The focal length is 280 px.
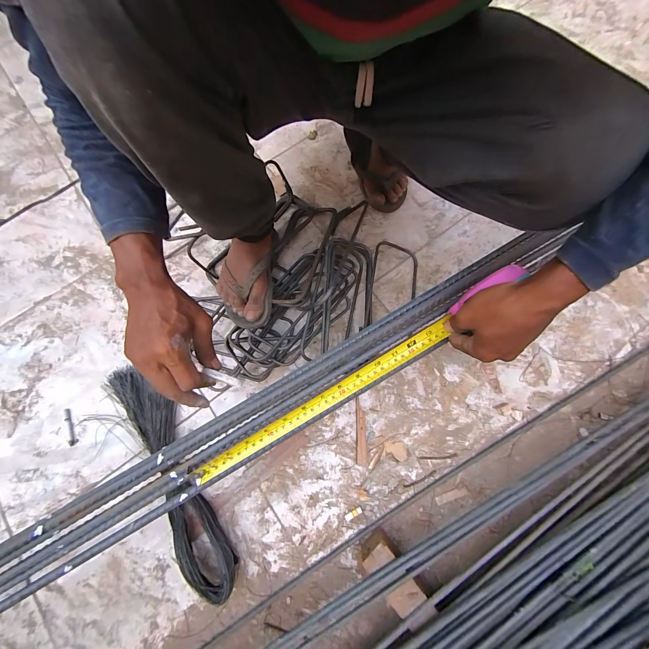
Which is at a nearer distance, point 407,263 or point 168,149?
point 168,149

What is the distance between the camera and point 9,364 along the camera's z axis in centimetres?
57.7

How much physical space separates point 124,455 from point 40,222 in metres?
0.579

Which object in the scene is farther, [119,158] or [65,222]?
[65,222]

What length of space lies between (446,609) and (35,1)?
0.711 meters

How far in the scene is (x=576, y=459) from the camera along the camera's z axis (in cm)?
44.3

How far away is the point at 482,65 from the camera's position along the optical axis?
0.889 feet

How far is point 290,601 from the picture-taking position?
1.528 feet

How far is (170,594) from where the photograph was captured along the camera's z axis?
0.476 metres

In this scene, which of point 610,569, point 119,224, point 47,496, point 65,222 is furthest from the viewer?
point 65,222

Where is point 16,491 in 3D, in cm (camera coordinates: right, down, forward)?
(-57.2, 31.1, 52.4)

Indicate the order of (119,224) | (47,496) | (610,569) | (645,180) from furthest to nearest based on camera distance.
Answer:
(47,496) → (610,569) → (119,224) → (645,180)

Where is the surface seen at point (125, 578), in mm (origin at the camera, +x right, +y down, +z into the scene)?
(-342, 437, 485)

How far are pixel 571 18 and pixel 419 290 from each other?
98.9 centimetres

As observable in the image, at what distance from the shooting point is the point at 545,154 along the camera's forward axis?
0.747ft

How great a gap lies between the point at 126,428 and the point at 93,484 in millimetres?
114

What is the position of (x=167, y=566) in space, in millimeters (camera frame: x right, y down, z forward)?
(-270, 416, 485)

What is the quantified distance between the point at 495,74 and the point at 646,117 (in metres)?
0.126

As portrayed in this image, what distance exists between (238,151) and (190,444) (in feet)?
1.072

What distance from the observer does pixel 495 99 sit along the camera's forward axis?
262 mm

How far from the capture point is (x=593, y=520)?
41.4 cm

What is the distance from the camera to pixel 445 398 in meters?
0.542

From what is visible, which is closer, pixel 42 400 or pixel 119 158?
pixel 119 158
